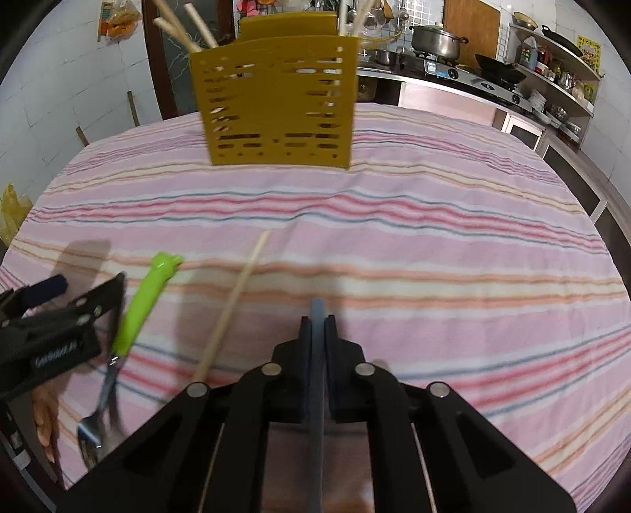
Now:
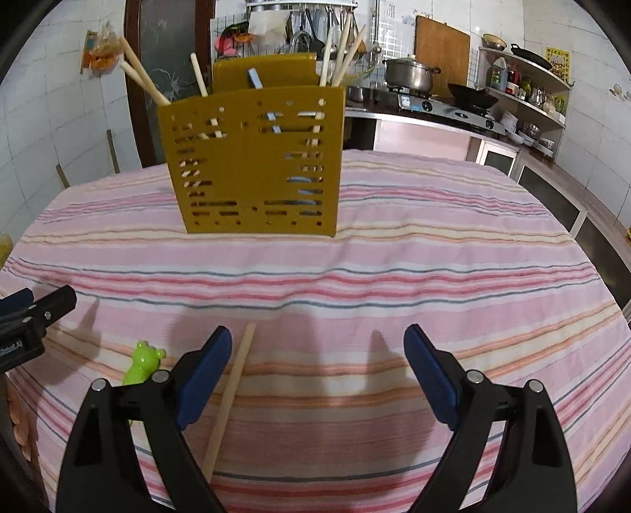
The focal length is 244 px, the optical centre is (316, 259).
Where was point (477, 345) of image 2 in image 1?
[477, 274]
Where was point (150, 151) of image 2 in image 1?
[172, 107]
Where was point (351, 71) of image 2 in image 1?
[377, 35]
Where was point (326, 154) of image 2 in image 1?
[342, 93]
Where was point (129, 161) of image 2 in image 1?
[151, 118]
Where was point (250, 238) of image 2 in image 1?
[270, 166]
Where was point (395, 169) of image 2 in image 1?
[412, 121]
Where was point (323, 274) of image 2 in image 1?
[335, 194]
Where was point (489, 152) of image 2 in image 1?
[514, 126]
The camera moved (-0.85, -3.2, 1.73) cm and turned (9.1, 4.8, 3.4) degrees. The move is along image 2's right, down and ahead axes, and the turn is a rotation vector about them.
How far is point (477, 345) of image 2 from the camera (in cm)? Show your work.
In image 1: (477, 274)
Lens distortion: too large to triangulate
Depth by eye ≈ 13.3 cm
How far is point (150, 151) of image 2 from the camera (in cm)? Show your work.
In image 1: (172, 107)
Lens distortion: too large to triangulate
Depth by eye ≈ 128.1 cm
